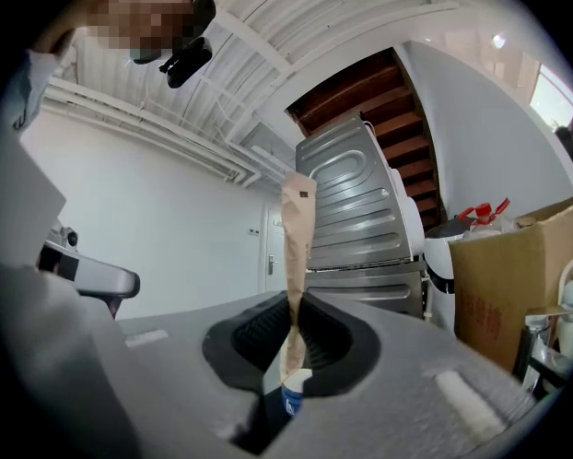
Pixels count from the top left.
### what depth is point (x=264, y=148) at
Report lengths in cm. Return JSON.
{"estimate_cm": 165.5}

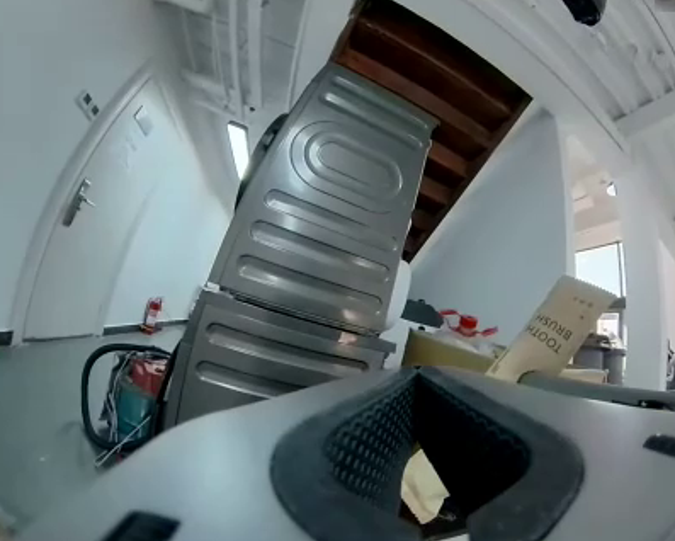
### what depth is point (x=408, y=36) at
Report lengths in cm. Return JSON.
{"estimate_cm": 111.7}

